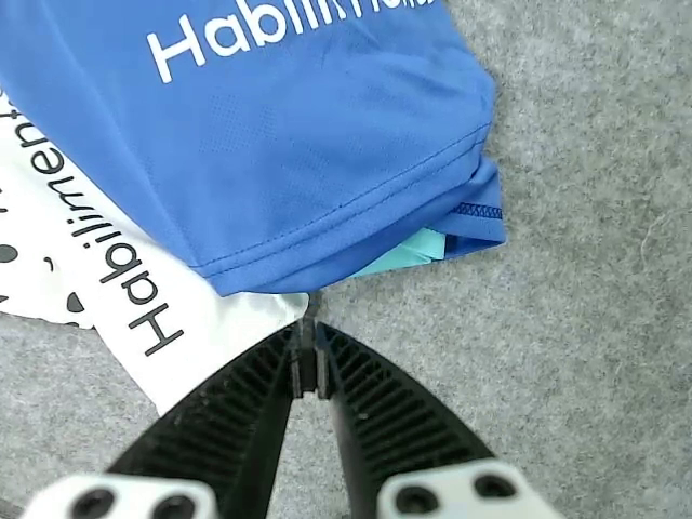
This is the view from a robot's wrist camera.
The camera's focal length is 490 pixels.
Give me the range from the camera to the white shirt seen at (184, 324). 22.1 centimetres from the camera.
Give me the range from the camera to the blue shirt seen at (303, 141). 18.4 centimetres from the camera.
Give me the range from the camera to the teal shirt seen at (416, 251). 23.6 centimetres from the camera.
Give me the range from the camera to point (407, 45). 20.4 centimetres from the camera.
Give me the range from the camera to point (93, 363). 28.0 centimetres from the camera.
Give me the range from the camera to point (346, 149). 18.9 centimetres from the camera.
